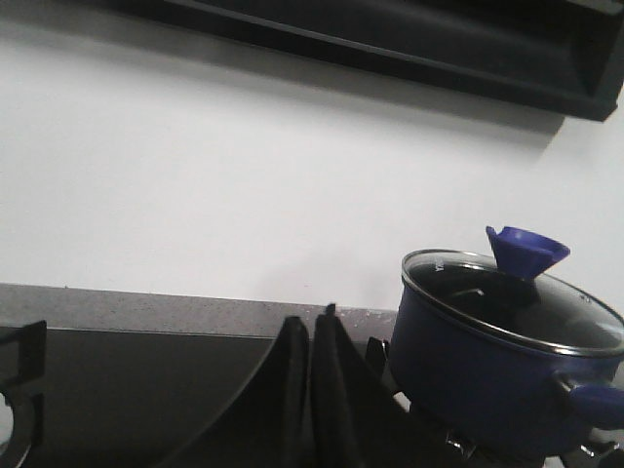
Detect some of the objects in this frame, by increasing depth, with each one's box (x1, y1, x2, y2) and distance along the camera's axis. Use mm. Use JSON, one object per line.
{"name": "blue pot with lid", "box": [390, 227, 624, 459], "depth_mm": 301}
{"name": "black range hood", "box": [113, 0, 624, 121], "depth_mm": 568}

